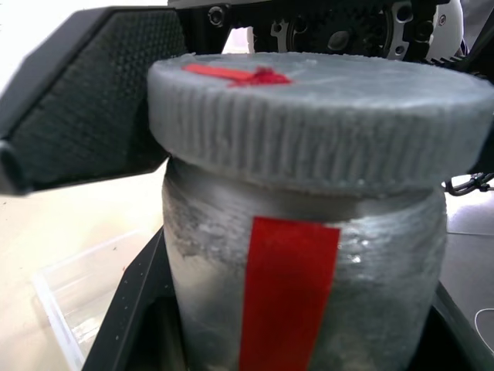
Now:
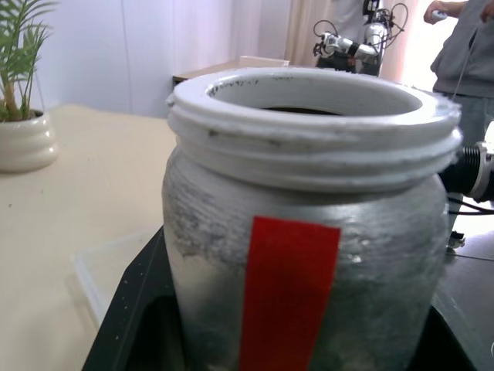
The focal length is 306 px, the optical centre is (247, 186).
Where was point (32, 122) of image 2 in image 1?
out of view
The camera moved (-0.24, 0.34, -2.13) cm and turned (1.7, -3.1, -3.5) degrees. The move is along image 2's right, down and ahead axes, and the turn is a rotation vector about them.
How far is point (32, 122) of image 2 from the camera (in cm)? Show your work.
Same point in image 1: out of view, so can't triangulate
Depth by eye ≈ 43.7 cm
